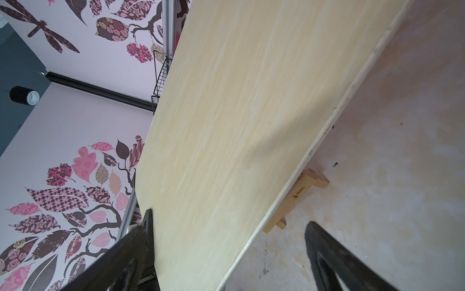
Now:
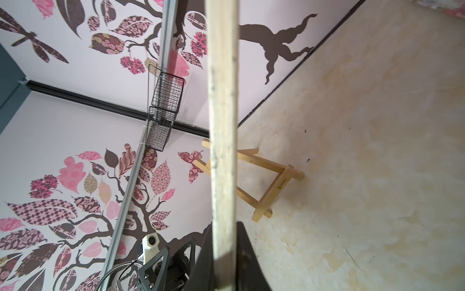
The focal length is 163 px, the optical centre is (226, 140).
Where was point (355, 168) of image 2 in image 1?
[408, 182]
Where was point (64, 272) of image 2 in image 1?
[74, 259]
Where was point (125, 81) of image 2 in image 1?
[133, 70]
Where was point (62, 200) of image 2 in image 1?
[75, 189]
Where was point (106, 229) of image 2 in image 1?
[115, 220]
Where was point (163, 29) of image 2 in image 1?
[164, 8]
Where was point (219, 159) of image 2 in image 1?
moved
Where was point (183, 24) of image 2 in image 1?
[188, 0]
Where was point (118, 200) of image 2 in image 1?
[127, 192]
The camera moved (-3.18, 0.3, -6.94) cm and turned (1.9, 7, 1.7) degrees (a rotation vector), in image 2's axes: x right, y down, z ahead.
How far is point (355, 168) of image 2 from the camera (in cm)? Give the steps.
In image 1: (408, 182)
Lens distortion: small
Corrected for the turn = (408, 182) rotated by (-1.9, -7, -1.7) degrees = (371, 178)
Shift in x = 371 - 355 = 16 px
Pixels from centre = 371 - 226 = 145 px
Depth = (focal length * move right - pixels from centre * move ahead) / shift = (163 * (-3.18) - 145 * (-6.94)) / 16 = (-518.34 - (-1006.3)) / 16 = 487.96 / 16 = 30.5 cm
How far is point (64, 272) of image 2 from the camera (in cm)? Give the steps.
In image 1: (74, 259)
Lens distortion: small, but non-square pixels can throw off triangulation
Depth by eye ≈ 56.9 cm
